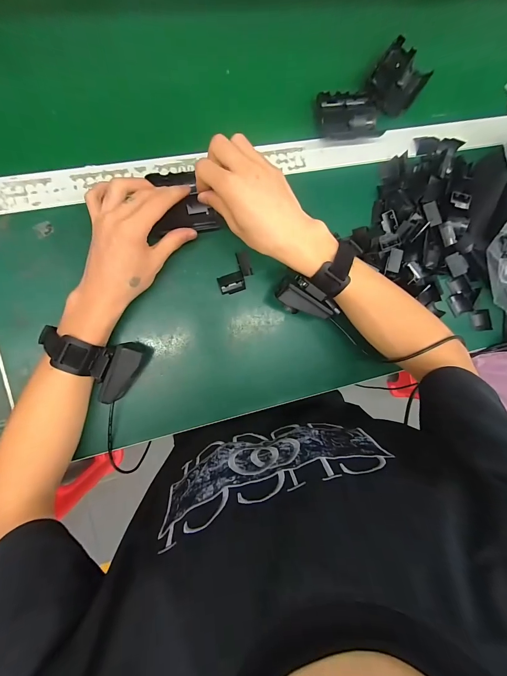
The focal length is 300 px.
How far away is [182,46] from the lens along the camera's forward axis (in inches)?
20.49

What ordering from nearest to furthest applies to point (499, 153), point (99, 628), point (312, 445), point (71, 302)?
point (99, 628) → point (312, 445) → point (71, 302) → point (499, 153)

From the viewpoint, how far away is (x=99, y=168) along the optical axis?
0.358 metres

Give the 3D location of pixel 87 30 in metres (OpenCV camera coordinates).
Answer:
(-0.262, -0.485, 0.471)

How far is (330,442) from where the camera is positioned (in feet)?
0.961

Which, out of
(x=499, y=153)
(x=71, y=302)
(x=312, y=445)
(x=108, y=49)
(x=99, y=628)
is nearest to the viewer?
(x=99, y=628)

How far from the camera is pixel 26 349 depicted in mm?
349

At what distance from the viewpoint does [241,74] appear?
0.558 meters

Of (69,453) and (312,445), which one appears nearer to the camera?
(312,445)

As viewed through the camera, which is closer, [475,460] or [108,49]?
[475,460]

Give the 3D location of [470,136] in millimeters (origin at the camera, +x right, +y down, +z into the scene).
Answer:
(301, -279, 413)

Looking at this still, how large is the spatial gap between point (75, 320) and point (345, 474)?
0.300 m

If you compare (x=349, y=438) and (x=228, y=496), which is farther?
(x=349, y=438)

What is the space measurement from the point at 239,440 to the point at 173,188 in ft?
0.930

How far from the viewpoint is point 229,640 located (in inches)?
6.48

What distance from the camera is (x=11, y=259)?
337 mm

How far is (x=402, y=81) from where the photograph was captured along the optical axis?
41.0cm

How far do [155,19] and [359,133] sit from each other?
0.400 metres

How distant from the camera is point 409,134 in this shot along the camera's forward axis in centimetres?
42.8

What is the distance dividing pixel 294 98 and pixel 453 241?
41.8cm

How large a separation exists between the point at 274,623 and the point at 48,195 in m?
0.449

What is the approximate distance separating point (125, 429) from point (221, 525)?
19.9cm

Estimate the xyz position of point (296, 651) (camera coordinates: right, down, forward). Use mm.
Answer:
(21, 157, 149)
